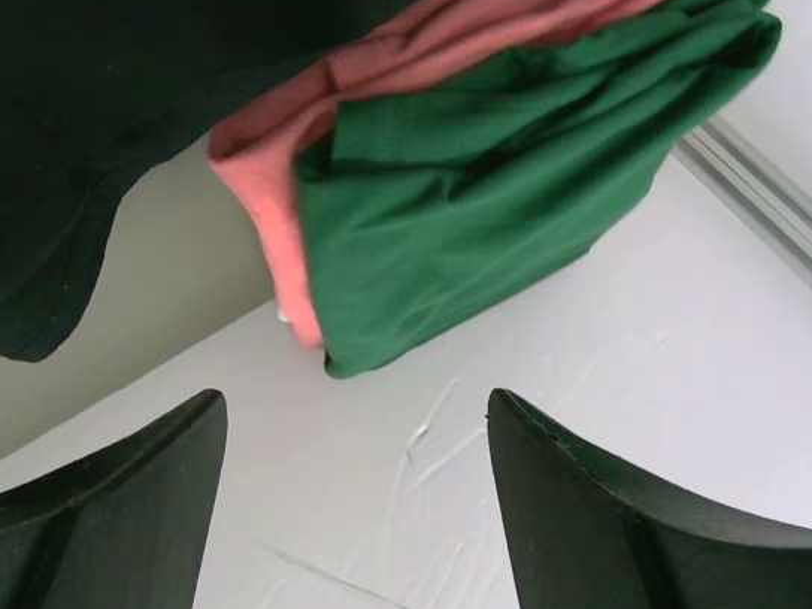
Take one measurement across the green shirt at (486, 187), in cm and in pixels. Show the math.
Physical size ≈ 17.3 cm
Endpoints: (308, 256), (737, 91)
Apparent size = √((737 - 308)² + (256 - 91)²) = 460 px
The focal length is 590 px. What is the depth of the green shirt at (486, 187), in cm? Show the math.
Depth = focal length × physical size / apparent size = 590 × 17.3 / 460 = 22.2 cm
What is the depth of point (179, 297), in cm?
29.1
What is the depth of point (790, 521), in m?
0.372
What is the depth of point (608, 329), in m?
0.422
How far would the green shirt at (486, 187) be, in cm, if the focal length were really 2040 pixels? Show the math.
Depth = focal length × physical size / apparent size = 2040 × 17.3 / 460 = 76.7 cm
